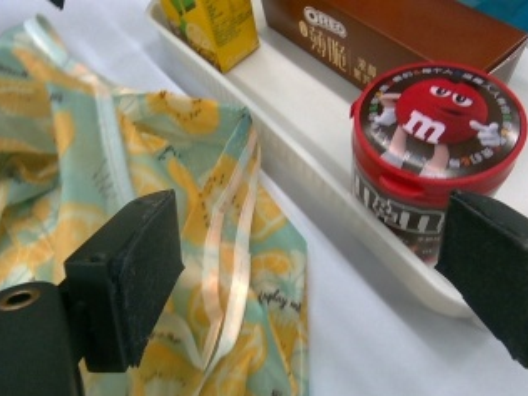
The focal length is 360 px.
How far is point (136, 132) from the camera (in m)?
0.172
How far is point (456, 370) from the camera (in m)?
0.164
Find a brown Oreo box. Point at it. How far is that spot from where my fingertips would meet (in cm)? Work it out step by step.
Where the fingertips would meet: pixel (318, 221), depth: about 11.2 cm
Brown Oreo box: pixel (368, 37), depth: about 21.1 cm
Forward = object depth - fingertip depth = 21.1 - 11.2 = 9.9 cm
Right of the fingertips: about 3.7 cm
Down from the fingertips: about -10.1 cm
Total distance = sqrt(forward^2 + right^2 + down^2) = sqrt(9.9^2 + 3.7^2 + (-10.1)^2) = 14.6 cm
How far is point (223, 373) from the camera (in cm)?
14.2
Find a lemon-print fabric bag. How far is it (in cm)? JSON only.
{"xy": [35, 109], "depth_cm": 19.9}
